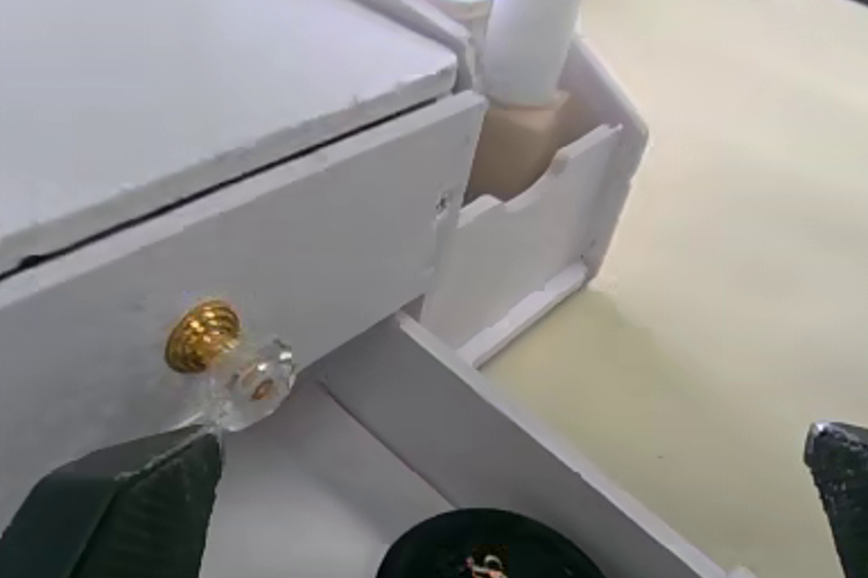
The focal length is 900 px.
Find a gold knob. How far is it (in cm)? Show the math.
Position in the image: (215, 346)
Edges: (168, 365), (234, 309)
Span in pixels = √((234 − 168)² + (365 − 309)²) = 87 px
Real span ≈ 1.4 cm
Depth = focal length × real span ÷ span in pixels = 900 × 1.4 ÷ 87 = 14.5 cm
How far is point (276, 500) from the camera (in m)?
0.219
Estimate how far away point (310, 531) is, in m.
0.214
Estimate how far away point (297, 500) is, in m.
0.220
